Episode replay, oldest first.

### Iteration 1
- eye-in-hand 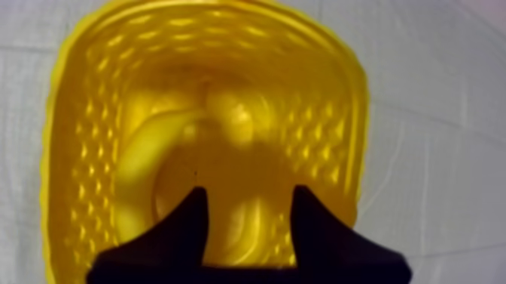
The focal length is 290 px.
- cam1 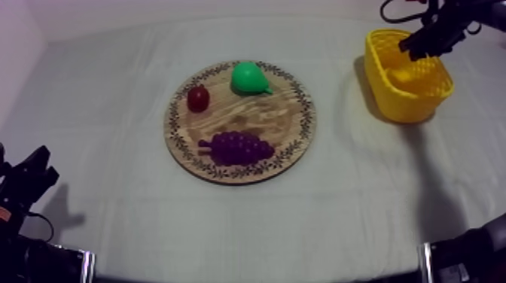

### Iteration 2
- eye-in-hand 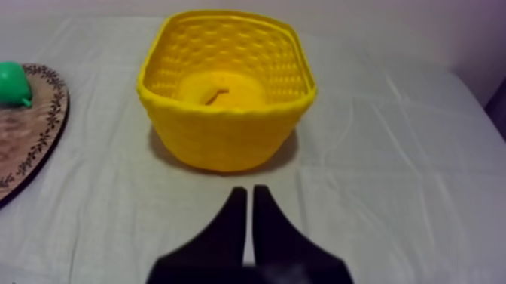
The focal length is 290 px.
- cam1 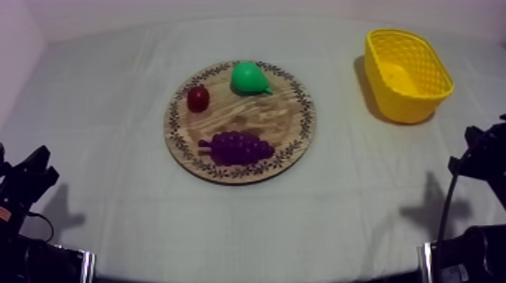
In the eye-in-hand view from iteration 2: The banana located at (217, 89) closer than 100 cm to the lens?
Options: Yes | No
Yes
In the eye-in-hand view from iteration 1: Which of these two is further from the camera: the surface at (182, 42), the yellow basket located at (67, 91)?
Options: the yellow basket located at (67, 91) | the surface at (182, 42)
the surface at (182, 42)
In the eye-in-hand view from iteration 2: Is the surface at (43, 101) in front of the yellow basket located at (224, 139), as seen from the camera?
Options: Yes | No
No
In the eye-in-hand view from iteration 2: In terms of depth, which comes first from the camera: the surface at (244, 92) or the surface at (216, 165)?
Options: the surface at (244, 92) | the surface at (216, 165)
the surface at (216, 165)
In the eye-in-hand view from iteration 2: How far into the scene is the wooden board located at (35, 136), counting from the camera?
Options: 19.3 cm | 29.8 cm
29.8 cm
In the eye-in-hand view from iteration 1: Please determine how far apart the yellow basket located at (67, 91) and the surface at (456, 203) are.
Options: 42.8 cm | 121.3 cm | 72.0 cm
42.8 cm
